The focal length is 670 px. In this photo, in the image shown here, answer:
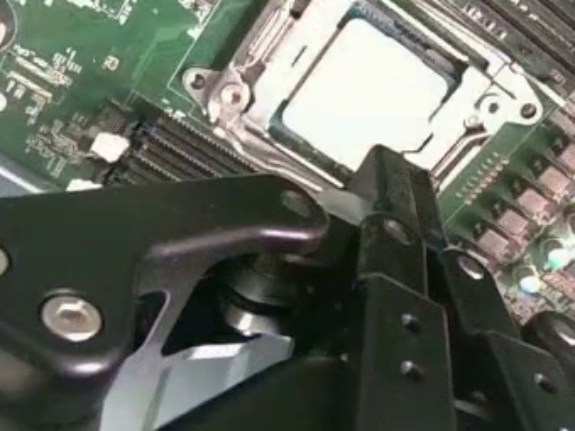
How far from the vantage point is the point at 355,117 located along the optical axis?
21.9cm

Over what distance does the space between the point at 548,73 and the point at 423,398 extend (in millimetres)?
167

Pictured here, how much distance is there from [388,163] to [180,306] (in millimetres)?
67

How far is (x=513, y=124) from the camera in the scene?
0.22 m

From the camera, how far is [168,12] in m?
0.22

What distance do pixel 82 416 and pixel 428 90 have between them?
6.54 inches

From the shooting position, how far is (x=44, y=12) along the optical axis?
8.66 inches

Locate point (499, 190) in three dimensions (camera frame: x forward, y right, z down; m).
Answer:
(0.236, 0.077, -0.009)

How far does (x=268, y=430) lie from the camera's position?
7.4cm

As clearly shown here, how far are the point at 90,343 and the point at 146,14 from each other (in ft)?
0.55

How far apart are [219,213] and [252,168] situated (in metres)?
0.14

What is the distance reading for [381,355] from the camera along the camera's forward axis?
0.08m

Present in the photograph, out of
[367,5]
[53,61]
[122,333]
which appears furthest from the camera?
[53,61]

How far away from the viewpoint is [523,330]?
0.12m

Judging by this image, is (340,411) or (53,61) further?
(53,61)

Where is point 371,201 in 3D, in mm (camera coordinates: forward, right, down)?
(135, 17, -3)

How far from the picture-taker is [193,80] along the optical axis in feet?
0.75

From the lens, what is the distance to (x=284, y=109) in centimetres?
22.2

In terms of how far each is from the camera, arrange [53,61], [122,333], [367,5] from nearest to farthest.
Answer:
[122,333] < [367,5] < [53,61]

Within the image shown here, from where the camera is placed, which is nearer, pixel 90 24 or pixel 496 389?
pixel 496 389

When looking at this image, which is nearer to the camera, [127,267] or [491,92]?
[127,267]

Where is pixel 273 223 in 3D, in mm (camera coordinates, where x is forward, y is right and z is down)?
(104, -2, 1)

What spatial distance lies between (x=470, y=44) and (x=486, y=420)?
15.0cm
